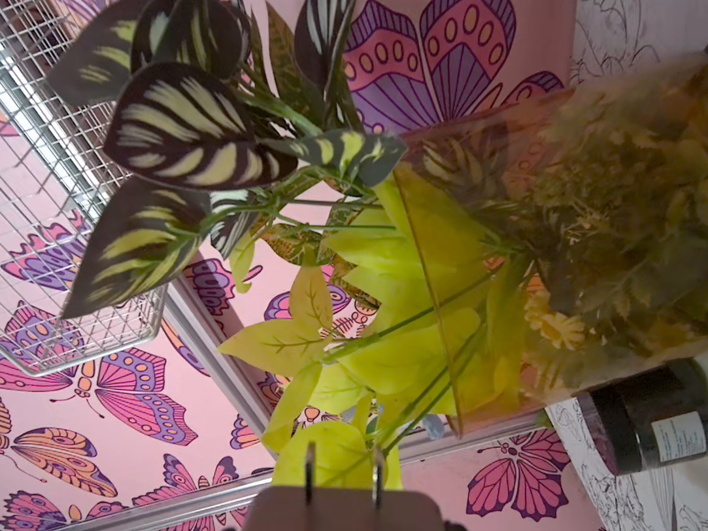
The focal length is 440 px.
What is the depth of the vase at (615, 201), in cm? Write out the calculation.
Actual size: about 13.2 cm
Opposite edges: (581, 83), (663, 362)
Apparent size = sqrt((663 - 581)^2 + (362 - 83)^2) = 291 px
Depth = focal length * actual size / apparent size = 440 * 13.2 / 291 = 20.0 cm
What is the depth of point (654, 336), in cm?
19.9
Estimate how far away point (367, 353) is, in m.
0.205
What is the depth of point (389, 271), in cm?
22.8
